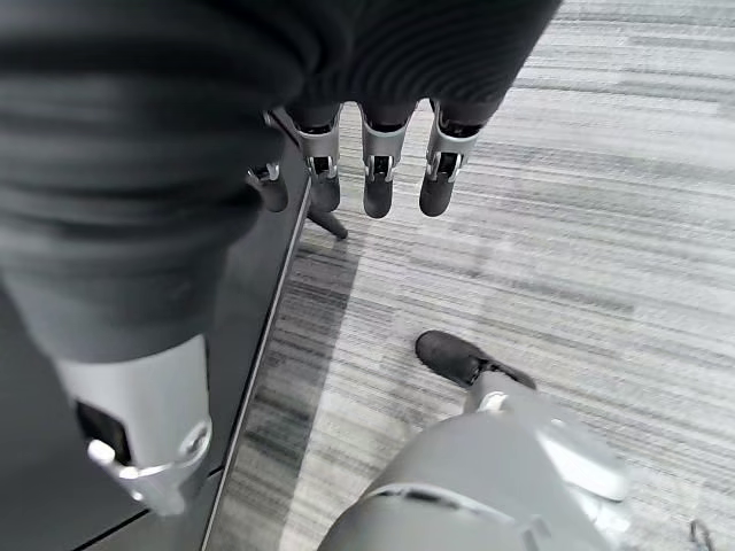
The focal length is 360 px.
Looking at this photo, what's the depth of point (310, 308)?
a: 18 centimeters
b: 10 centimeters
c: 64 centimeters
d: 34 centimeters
c: 64 centimeters
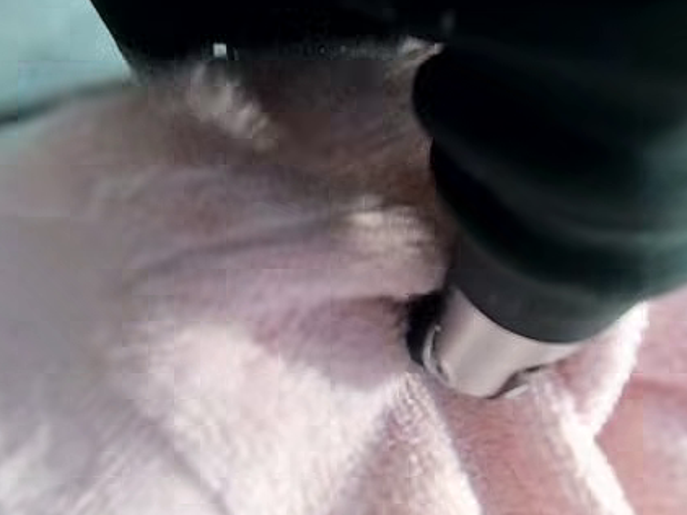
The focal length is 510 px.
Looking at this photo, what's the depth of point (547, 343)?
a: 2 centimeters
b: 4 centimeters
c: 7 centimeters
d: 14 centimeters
c: 7 centimeters
